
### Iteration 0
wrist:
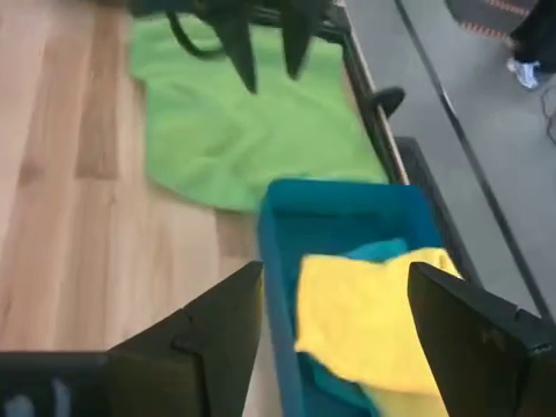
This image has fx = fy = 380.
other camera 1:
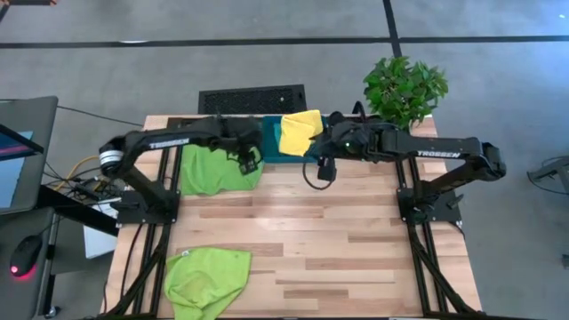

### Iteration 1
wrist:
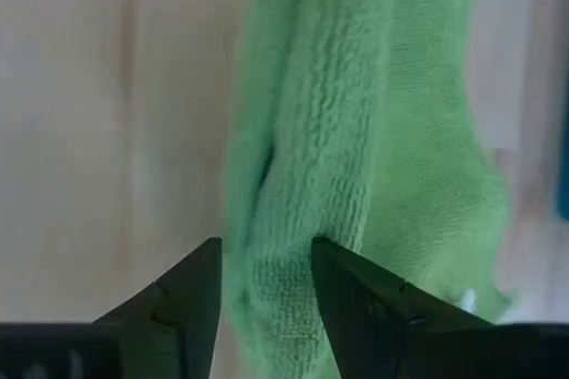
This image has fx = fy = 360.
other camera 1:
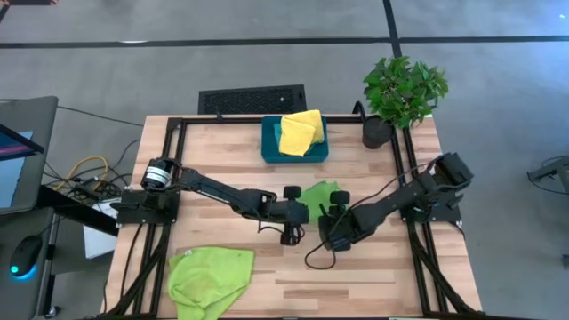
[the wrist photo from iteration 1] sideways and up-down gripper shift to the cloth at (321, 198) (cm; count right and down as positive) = [+1.4, -1.7]
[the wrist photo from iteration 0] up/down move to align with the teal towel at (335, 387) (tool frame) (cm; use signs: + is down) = +21.1
